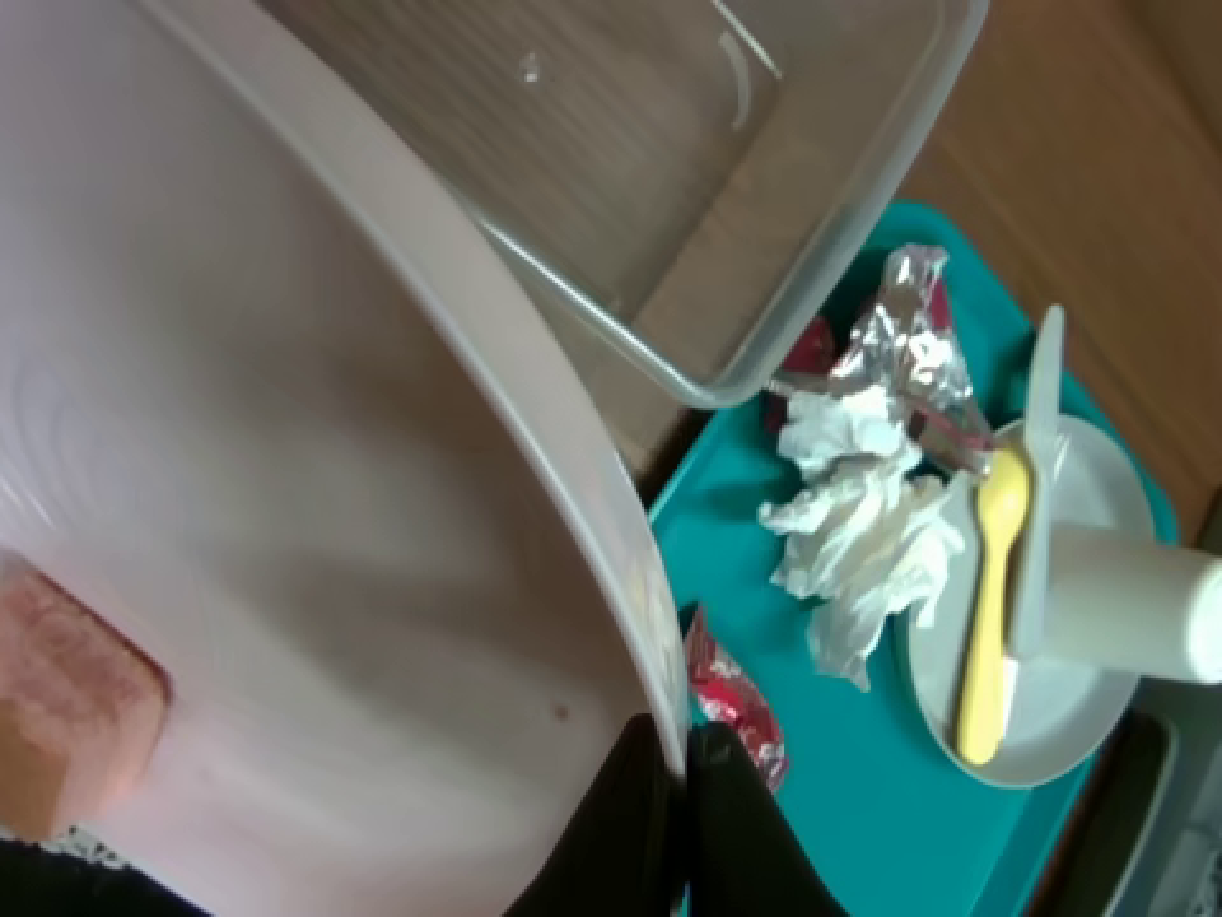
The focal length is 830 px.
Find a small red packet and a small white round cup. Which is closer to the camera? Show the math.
Small red packet: pixel (724, 689), depth ≈ 33.4 cm
Small white round cup: pixel (1149, 602), depth ≈ 37.6 cm
Compare the depths: 33.4 < 37.6
Closer: small red packet
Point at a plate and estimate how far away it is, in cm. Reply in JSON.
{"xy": [1070, 701], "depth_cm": 44.5}
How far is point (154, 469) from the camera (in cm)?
11.6
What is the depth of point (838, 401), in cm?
31.1
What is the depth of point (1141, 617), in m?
0.379
